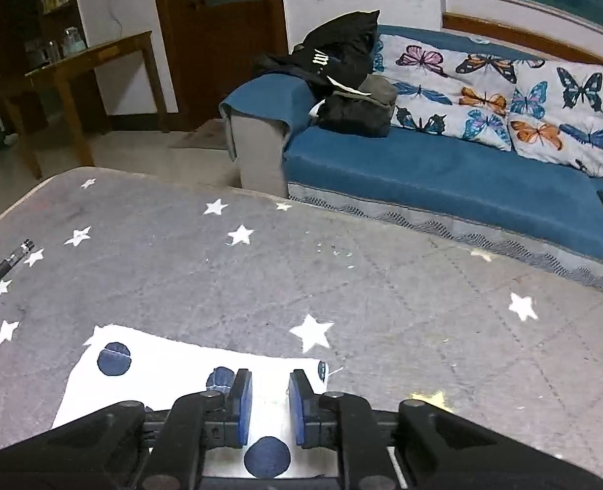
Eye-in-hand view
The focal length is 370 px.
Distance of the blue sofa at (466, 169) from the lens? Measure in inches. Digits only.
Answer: 40.8
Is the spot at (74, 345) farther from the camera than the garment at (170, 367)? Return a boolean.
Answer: true
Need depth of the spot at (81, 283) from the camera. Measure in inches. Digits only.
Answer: 10.0
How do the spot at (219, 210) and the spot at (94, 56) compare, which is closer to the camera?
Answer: spot at (219, 210)
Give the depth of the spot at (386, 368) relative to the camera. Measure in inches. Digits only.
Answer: 7.5
